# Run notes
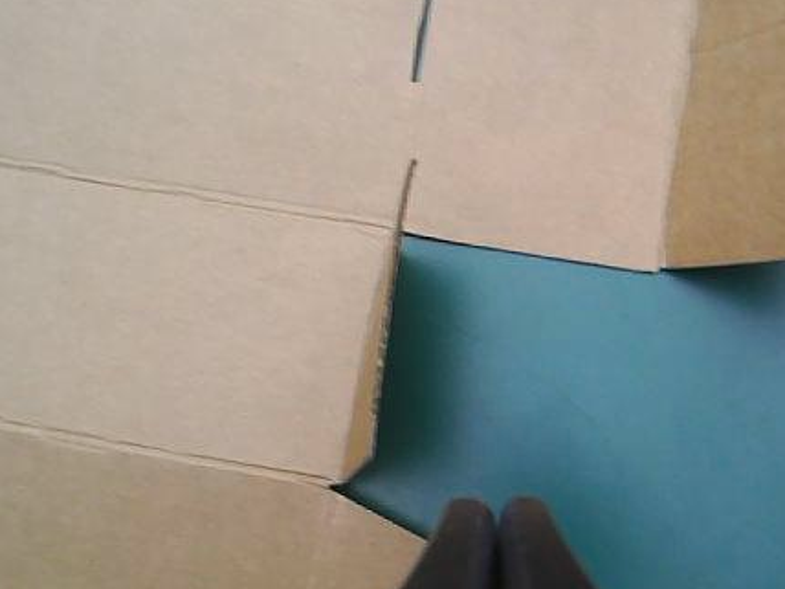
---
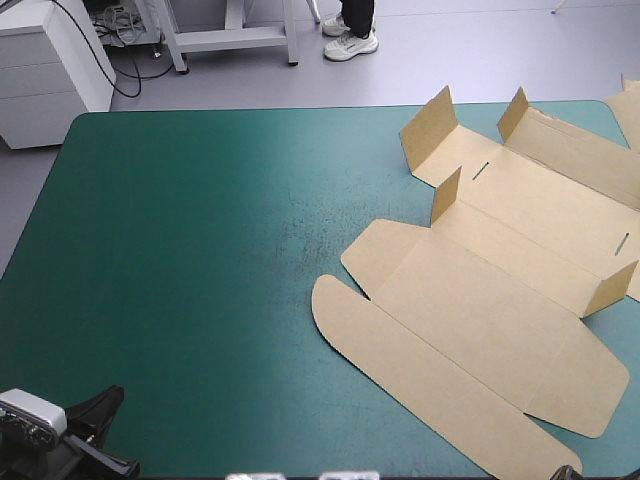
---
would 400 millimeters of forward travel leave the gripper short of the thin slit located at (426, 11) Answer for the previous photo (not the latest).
No.

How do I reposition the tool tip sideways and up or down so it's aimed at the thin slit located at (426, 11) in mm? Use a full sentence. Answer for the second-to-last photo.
Centering the claw on the thin slit located at (426, 11) means moving it 24 millimeters left and 62 millimeters up.

